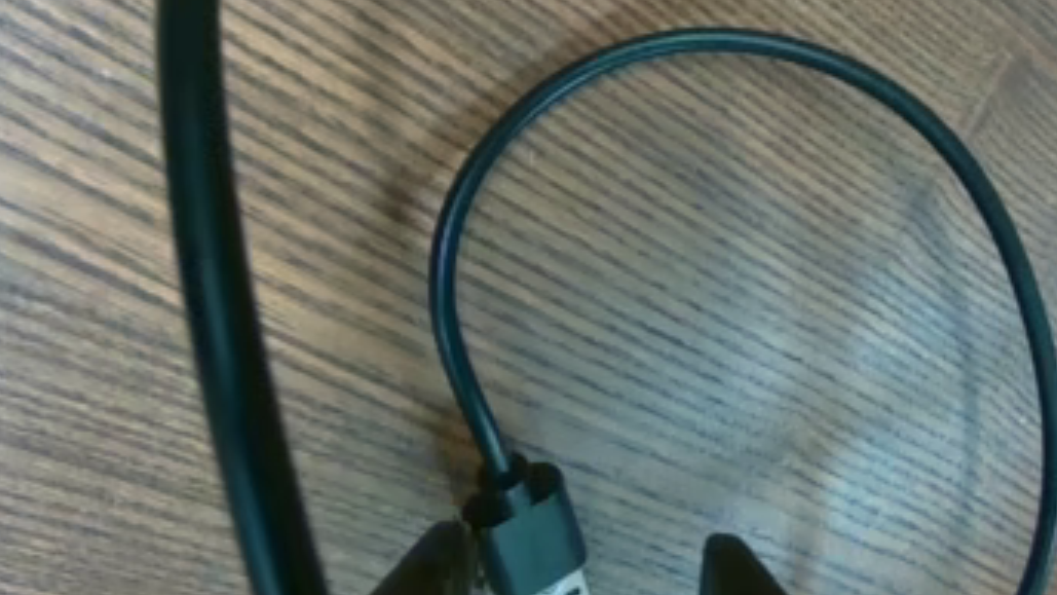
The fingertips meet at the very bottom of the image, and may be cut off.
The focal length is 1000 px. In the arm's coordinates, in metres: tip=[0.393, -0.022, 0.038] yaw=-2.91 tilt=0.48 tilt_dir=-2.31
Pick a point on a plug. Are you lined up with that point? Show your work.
Plug: at (519, 513)
Spot straight below the gripper: (456, 408)
Offset right in the image ≈ 0.008 m
Offset up in the image ≈ -0.015 m
Image right, in the arm's axes = (cos(yaw), sin(yaw)) = (cos(-2.91), sin(-2.91)) = (-0.973, -0.230)
Image up, in the arm's axes = (-sin(yaw), cos(yaw)) = (0.230, -0.973)
Move = offset right * image right + offset up * image up = 0.008 * (-0.973, -0.230) + (-0.015) * (0.230, -0.973) = (-0.011, 0.013) m
New position = tip + move = (0.393, -0.022) + (-0.011, 0.013) = (0.382, -0.009) m
Distance to move = sqrt((-0.011)^2 + 0.013^2) = 0.017 m
Lined up (within 0.02 m)? 0.017 < 0.02, so yes
